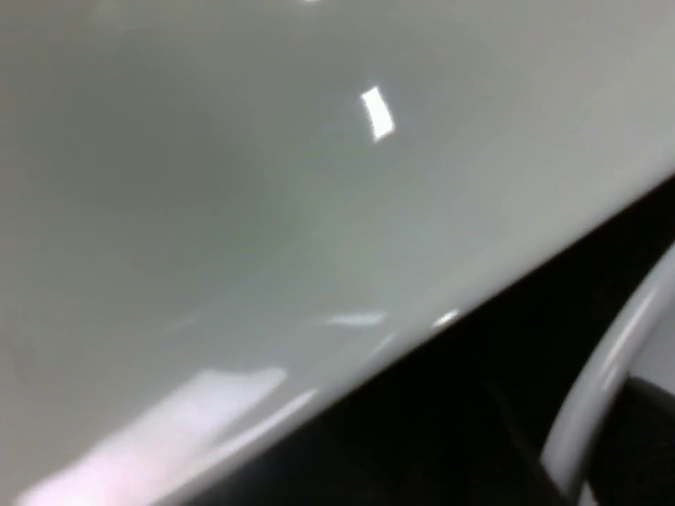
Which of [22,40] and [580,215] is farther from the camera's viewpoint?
[580,215]

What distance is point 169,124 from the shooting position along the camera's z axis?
0.10 meters

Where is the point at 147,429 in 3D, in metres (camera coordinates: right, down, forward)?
(-0.034, 0.032, 0.112)

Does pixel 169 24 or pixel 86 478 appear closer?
pixel 169 24

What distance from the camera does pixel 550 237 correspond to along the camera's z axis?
4.51 inches

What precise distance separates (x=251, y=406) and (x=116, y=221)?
41 mm

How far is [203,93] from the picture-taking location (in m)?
0.10

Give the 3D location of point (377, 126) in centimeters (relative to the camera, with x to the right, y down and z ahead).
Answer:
(0.6, -2.0, 10.4)

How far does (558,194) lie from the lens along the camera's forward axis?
0.12 m

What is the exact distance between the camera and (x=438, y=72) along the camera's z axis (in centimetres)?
10.3

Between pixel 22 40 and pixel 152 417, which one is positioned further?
pixel 152 417

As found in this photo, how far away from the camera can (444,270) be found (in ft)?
0.37

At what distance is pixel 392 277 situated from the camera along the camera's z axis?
0.11 meters

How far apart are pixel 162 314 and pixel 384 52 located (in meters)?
0.06

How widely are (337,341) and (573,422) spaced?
0.04 meters

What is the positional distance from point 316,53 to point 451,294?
47 mm

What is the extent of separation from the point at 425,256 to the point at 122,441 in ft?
0.21

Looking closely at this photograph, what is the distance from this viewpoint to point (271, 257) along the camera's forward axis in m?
0.11

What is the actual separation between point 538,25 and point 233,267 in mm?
63

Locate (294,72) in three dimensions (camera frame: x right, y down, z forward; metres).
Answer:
(-0.007, -0.028, 0.098)

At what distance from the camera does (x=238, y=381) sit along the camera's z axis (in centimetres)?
11.3
